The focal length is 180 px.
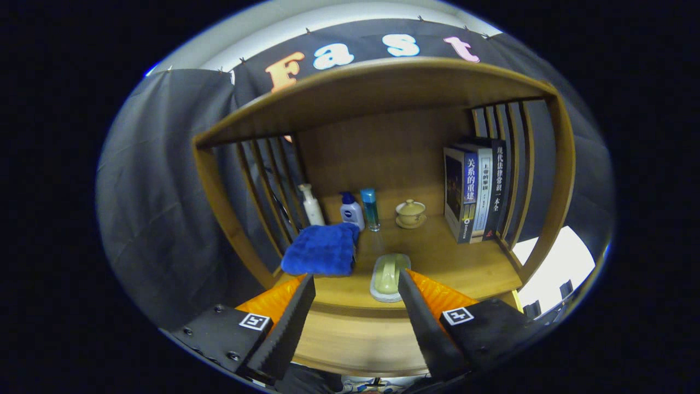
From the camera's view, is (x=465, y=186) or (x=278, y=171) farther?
(x=278, y=171)

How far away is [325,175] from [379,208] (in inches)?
8.57

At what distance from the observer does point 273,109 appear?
0.661 feet

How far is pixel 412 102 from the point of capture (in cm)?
31.4

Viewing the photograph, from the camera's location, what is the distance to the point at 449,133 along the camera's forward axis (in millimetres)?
419

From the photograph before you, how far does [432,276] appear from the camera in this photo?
30.0 centimetres

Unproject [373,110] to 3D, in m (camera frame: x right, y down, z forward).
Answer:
(0.047, -0.253, 0.384)

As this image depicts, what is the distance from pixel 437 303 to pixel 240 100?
149.2cm

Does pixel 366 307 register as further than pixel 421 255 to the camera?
No

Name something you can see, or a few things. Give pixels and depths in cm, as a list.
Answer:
- countertop (437, 257): 35.1 cm

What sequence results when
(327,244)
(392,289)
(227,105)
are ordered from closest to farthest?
1. (392,289)
2. (327,244)
3. (227,105)

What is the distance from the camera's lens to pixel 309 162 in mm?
570

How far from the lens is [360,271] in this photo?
0.371 meters

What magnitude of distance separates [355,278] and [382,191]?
12.35 inches

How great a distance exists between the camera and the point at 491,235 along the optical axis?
0.324 metres

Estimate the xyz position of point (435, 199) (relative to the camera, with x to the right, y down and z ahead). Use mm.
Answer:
(253, 2, 515)

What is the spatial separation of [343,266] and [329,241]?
9.8cm

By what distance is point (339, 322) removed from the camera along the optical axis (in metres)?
0.322
